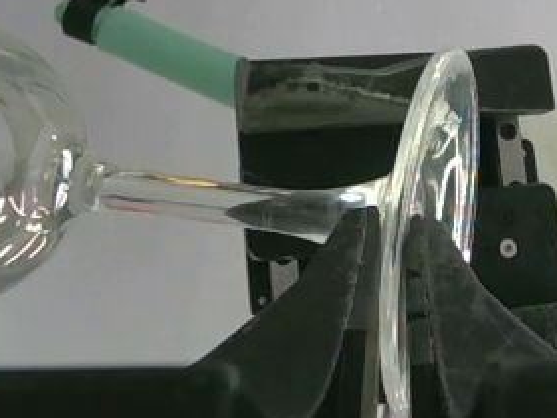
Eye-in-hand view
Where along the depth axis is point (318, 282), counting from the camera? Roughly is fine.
10 cm.
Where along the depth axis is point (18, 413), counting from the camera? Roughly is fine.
4 cm.
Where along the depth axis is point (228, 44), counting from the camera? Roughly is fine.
80 cm.
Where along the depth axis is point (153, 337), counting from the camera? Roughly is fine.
91 cm.
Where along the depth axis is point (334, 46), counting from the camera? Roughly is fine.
79 cm.
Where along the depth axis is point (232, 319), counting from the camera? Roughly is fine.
90 cm.
